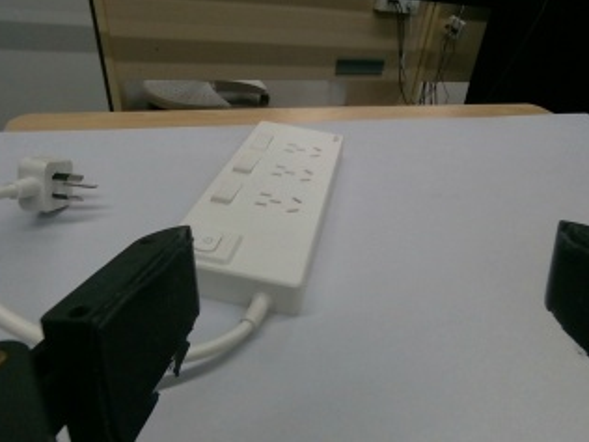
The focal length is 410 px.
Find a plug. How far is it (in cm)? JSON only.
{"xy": [43, 168], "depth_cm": 25.8}
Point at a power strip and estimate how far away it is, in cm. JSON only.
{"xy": [254, 217], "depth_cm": 27.4}
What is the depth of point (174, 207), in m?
0.312
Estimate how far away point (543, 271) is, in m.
0.308
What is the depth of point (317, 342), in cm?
22.9
